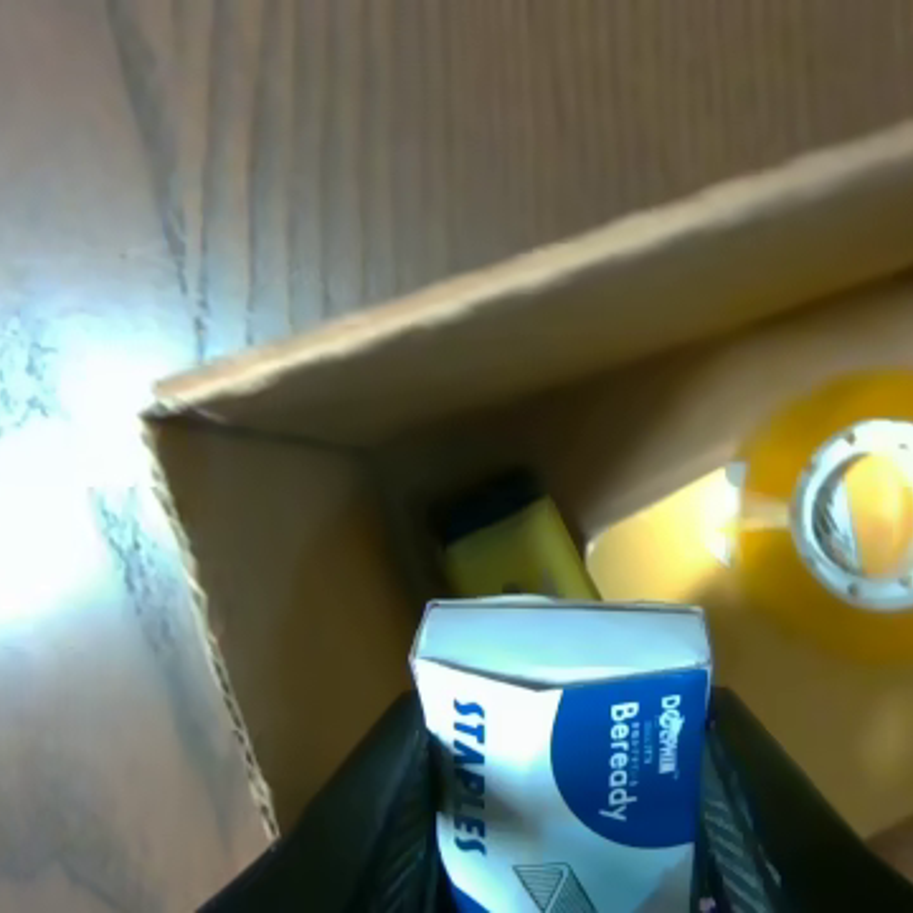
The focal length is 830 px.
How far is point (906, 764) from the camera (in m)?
0.169
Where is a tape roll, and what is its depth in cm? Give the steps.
Position in the image: (886, 566)
Edges: (886, 371), (886, 660)
Size in the image = 660 - 371 = 289 px
True size ≈ 5.4 cm
Depth = focal length · true size / size in the image = 830 · 5.4 / 289 = 15.5 cm
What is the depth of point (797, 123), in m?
0.186
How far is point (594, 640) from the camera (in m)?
0.085
